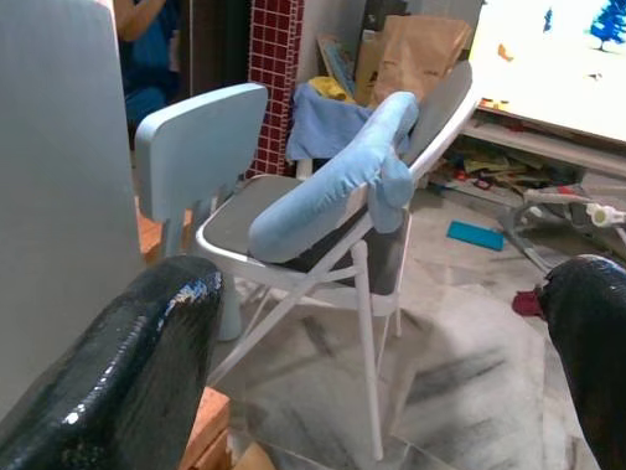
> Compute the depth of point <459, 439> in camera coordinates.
~1030 mm
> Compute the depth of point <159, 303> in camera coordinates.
~74 mm
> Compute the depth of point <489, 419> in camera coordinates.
~1084 mm
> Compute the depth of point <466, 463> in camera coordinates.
~982 mm
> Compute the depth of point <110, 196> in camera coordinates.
~584 mm
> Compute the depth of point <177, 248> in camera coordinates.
~914 mm
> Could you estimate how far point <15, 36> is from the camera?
~431 mm
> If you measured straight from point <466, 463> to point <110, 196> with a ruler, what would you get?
~843 mm
